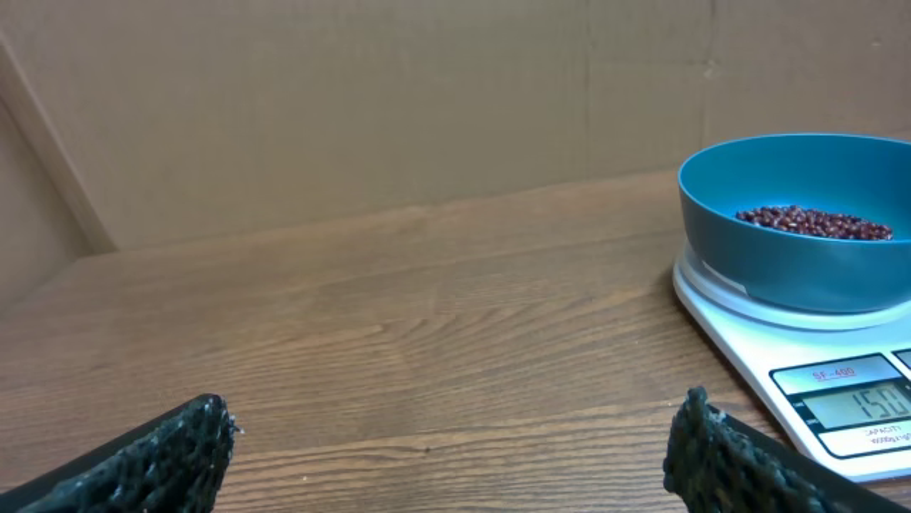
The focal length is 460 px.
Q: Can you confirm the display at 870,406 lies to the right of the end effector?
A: Yes.
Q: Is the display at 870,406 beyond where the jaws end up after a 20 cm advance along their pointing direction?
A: No.
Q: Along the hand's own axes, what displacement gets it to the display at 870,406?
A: 22.3 cm to the right, then 10.9 cm down, then 11.7 cm forward.
